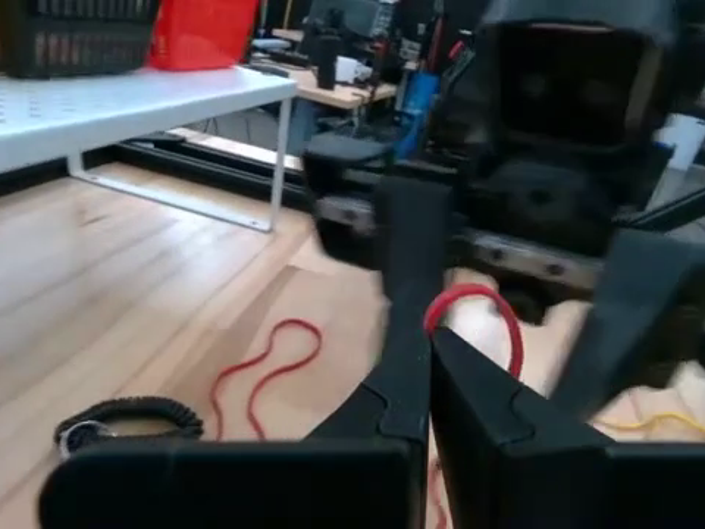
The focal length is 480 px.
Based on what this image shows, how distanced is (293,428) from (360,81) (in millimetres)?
1907

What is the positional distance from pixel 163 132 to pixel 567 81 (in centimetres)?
54.8

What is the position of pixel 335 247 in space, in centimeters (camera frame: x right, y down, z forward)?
(-0.7, -0.7, 21.3)

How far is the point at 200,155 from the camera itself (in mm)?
565

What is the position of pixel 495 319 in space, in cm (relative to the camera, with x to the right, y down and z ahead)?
(11.9, 4.5, 38.5)

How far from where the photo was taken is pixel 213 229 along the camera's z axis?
43.8cm

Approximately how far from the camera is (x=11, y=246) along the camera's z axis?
0.36 meters

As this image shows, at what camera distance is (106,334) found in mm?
292

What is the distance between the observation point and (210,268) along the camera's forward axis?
0.38 m

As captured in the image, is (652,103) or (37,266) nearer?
(652,103)

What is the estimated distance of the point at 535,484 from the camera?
0.152 feet

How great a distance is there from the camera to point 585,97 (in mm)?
137

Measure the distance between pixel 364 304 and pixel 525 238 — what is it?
216 mm

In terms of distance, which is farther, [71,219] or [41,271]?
[71,219]

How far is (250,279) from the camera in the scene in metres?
0.37

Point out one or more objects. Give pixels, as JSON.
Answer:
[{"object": "red rubber band", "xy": [513, 332]}]

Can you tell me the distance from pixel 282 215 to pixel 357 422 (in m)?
0.44

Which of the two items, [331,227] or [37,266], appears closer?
[331,227]
